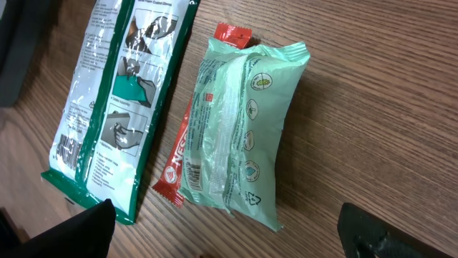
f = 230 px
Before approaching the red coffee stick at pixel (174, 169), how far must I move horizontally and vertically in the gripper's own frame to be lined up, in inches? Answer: You'd move 1.7 inches to the left and 1.6 inches down.
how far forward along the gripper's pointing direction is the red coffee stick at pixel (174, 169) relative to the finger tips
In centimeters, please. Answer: I'd say 9.0 centimeters.
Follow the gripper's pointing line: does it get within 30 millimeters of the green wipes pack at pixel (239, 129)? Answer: yes
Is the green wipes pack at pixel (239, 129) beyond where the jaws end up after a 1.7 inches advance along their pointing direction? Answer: yes
